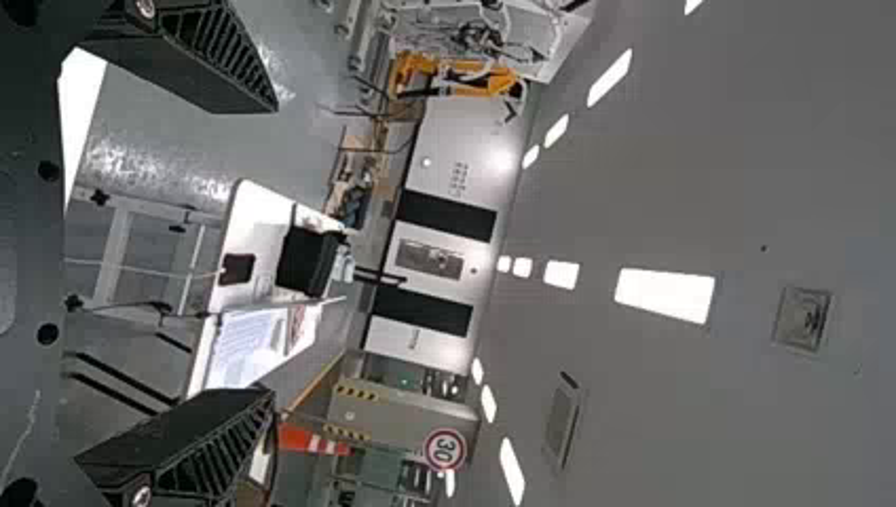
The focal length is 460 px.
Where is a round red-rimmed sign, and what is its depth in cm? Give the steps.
Position in the image: (446, 442)
Opposite edges: (445, 429), (445, 470)
Span in pixels = 470 - 429 = 41 px
Physical span ≈ 44.7 cm
Depth = focal length × physical span / span in pixels = 460 × 44.7 / 41 = 501.5 cm
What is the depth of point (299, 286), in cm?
143.5
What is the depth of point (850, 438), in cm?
157.6
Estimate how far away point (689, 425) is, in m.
2.43
